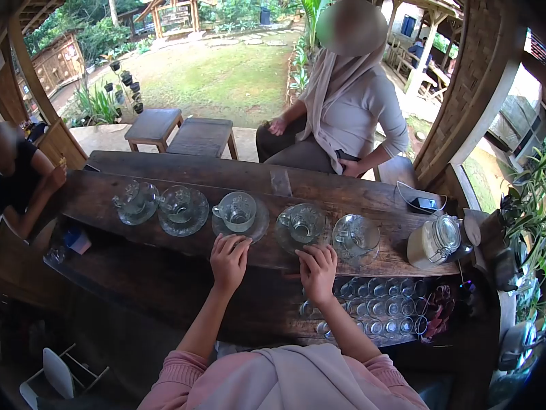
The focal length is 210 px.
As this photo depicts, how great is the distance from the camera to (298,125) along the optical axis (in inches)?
37.47

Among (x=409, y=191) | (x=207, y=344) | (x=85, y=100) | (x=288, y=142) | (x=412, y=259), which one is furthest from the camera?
(x=85, y=100)

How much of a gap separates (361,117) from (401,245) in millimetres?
483

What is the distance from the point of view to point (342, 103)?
672 millimetres

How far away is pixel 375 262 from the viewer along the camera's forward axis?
0.497 metres

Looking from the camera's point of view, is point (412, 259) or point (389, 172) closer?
point (412, 259)

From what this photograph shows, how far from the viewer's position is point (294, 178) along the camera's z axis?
0.797 metres

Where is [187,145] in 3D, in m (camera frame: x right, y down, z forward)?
(-0.450, -0.313, 1.010)

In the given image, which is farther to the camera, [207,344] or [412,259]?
[412,259]

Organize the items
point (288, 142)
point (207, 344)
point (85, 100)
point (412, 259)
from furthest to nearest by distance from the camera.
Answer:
1. point (85, 100)
2. point (288, 142)
3. point (412, 259)
4. point (207, 344)

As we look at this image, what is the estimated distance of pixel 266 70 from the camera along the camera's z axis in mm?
3659

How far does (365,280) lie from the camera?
60.7cm

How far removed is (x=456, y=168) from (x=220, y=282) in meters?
1.225

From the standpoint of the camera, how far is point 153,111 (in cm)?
118.2

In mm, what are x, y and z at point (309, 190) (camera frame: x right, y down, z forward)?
(137, -52, 782)

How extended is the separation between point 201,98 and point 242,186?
298.0 cm

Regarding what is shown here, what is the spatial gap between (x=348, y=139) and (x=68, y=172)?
1.183m

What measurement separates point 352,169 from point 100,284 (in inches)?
41.48

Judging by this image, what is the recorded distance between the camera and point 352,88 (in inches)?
24.19

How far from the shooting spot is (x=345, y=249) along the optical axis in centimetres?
50.1

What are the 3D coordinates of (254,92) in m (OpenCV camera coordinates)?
(-0.281, -1.826, 3.064)

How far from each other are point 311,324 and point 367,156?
67.0cm
